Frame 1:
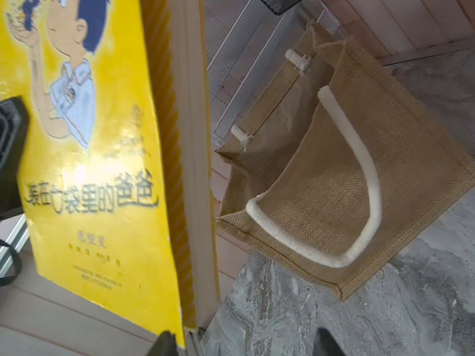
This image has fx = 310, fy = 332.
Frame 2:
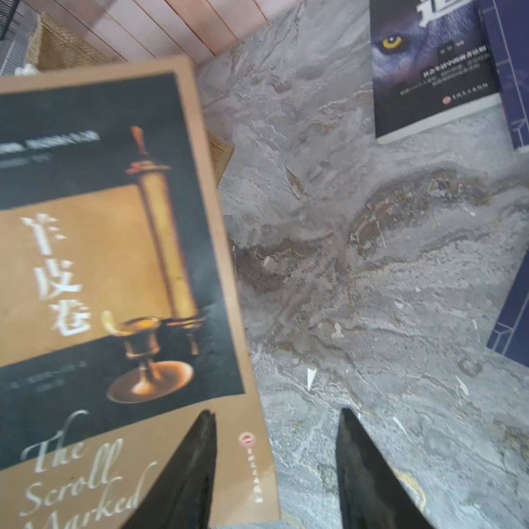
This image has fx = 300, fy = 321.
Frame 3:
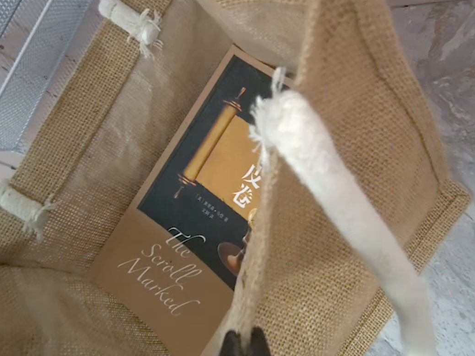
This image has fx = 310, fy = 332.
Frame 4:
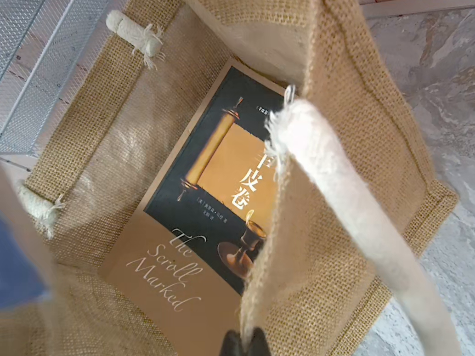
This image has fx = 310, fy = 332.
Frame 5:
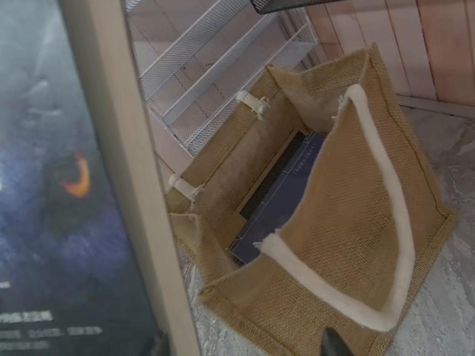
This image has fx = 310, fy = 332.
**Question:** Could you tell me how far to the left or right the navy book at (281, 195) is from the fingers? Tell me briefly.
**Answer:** Estimate: 3.8 cm right.

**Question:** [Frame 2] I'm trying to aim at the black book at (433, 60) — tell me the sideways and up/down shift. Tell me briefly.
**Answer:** Jog 14.2 cm right and 11.4 cm up.

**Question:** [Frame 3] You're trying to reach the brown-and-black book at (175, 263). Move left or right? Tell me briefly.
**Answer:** Should be left.

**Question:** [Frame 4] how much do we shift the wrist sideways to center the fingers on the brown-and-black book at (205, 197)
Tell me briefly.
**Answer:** Roughly 3.5 cm left for the brown-and-black book at (205, 197).

